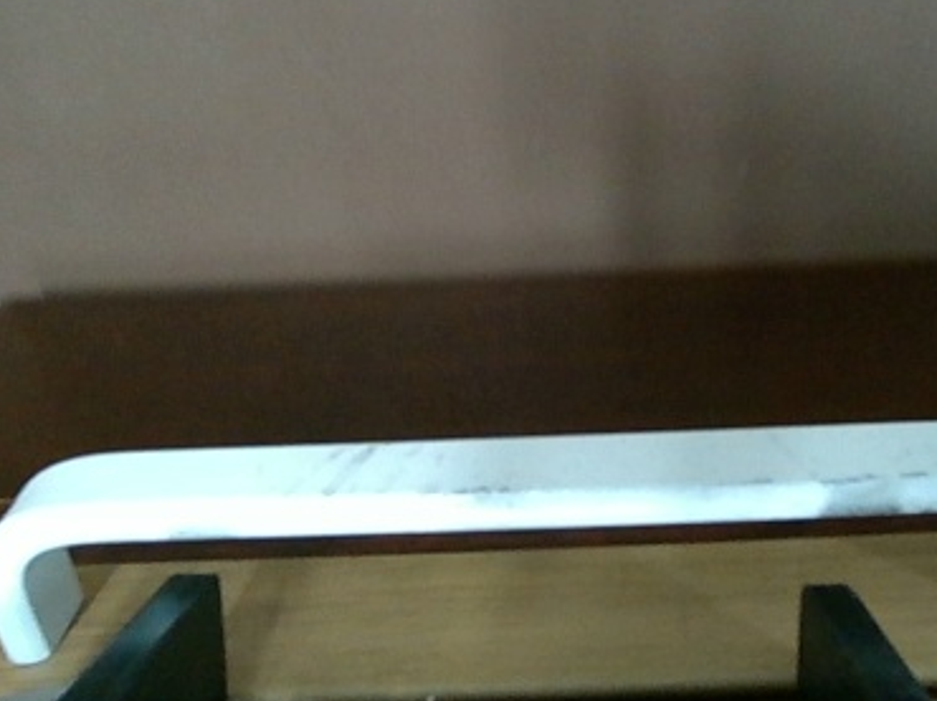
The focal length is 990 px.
In the camera's picture, would you move the gripper up or down to point at the white handle at pixel column 528, row 489? -> Up
How far into the scene is the white handle at pixel column 528, row 489, counting from the camera (centimeters)? A rough figure will do. Say it as you would aloud. -> Fourteen centimetres
